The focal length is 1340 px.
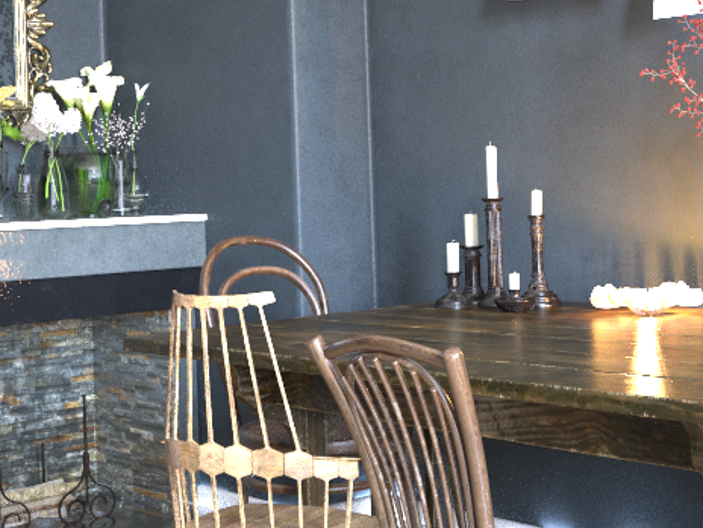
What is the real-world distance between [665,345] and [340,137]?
1.85 meters

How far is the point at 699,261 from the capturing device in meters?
3.32

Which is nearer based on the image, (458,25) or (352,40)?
(458,25)

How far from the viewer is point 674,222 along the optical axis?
3.36 meters

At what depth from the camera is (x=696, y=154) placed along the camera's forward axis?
3.30m

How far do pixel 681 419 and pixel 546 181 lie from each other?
1862mm

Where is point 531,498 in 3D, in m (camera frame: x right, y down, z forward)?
(0.50, 0.65, 3.80)

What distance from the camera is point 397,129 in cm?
413

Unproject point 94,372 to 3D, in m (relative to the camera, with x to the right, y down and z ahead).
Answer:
(-0.90, 0.38, 4.81)

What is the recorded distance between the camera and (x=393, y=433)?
6.67 feet

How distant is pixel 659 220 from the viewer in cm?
340

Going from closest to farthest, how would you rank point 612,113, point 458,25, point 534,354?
point 534,354 → point 612,113 → point 458,25

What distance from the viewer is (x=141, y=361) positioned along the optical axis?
4.56 meters

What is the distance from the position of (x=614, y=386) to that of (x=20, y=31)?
3.16 meters

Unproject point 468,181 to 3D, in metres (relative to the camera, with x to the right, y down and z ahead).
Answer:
(0.34, -0.24, 3.91)

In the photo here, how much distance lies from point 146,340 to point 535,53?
55.9 inches

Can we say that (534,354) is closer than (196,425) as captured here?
Yes

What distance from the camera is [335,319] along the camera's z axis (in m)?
3.23

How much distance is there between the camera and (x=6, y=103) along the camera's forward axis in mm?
4523

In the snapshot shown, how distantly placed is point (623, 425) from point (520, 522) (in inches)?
64.5

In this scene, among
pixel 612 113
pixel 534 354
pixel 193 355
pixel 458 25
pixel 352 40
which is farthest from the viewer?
pixel 352 40

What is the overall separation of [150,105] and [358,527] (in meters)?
2.35

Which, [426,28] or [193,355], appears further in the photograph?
[426,28]
